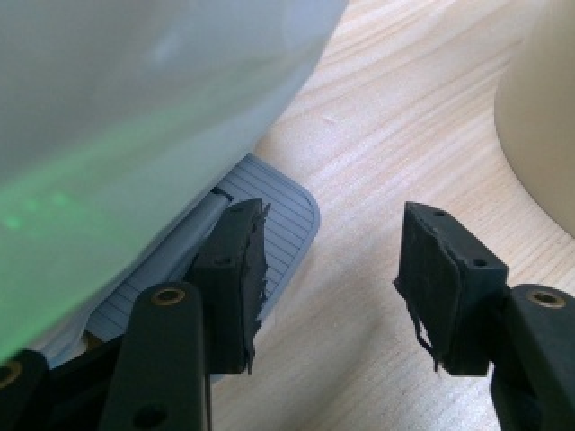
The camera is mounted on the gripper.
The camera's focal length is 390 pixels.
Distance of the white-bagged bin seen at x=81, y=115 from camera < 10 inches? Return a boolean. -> True
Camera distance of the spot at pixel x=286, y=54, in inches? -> 6.6 inches.
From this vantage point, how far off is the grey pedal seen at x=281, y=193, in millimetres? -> 133 millimetres.
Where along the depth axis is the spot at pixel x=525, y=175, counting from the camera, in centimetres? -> 14.1 centimetres.
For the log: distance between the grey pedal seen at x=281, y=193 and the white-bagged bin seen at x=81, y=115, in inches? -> 2.8 inches.
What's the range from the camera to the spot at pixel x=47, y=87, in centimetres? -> 12.8 centimetres.
